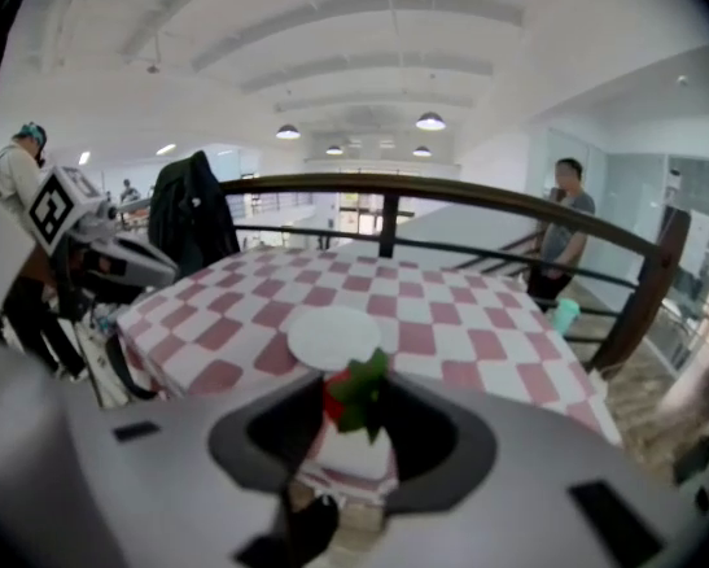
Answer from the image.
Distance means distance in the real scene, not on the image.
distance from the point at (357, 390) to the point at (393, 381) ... 23mm
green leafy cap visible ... Yes
